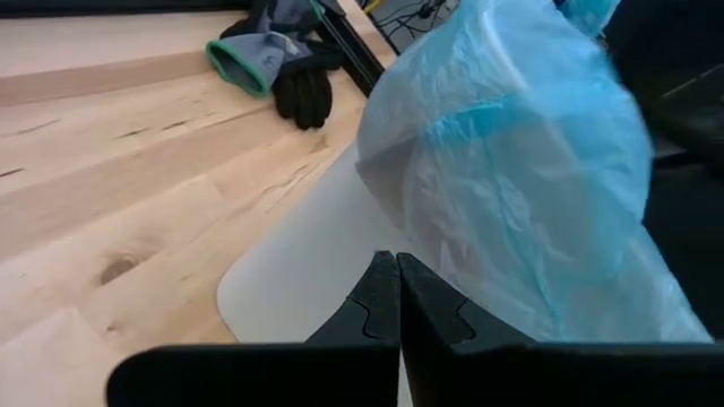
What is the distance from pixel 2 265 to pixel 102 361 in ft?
0.285

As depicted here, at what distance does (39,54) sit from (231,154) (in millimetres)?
169

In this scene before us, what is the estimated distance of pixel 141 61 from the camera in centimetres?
35.8

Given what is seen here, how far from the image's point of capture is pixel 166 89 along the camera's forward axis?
1.190 feet

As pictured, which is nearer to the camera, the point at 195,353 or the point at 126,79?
the point at 195,353

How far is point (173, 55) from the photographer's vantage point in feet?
1.267

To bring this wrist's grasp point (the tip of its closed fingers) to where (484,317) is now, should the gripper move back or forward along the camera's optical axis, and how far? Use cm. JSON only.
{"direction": "back", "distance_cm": 4.2}

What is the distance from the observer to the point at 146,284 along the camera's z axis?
278 millimetres

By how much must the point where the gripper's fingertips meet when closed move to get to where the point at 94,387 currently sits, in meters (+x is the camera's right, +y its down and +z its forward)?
(-0.184, 0.097, 0.124)

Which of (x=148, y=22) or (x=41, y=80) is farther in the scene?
(x=148, y=22)

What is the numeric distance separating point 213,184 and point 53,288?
14.7cm

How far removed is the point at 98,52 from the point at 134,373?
0.405 m

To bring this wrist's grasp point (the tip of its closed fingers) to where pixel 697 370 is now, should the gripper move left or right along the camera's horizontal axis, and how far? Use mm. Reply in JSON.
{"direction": "right", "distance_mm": 23}

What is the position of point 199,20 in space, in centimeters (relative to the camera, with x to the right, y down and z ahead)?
(-19.6, -22.1, 43.1)

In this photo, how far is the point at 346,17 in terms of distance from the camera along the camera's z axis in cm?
65.4

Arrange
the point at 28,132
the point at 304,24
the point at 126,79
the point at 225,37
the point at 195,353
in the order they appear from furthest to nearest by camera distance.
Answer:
1. the point at 304,24
2. the point at 225,37
3. the point at 126,79
4. the point at 28,132
5. the point at 195,353

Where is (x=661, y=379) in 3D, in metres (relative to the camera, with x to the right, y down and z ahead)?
(0.030, 0.017, 0.036)

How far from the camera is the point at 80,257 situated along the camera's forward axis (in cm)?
25.9

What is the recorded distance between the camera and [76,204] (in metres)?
0.271

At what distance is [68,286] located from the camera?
24.7cm

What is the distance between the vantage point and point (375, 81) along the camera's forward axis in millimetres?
600

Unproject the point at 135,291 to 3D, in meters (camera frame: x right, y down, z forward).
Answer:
(-0.171, 0.063, 0.271)

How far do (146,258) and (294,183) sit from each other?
0.174 m

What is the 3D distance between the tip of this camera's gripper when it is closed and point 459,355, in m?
0.055

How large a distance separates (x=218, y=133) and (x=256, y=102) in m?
0.076

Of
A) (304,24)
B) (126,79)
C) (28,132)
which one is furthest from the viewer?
(304,24)

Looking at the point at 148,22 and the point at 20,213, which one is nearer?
the point at 20,213
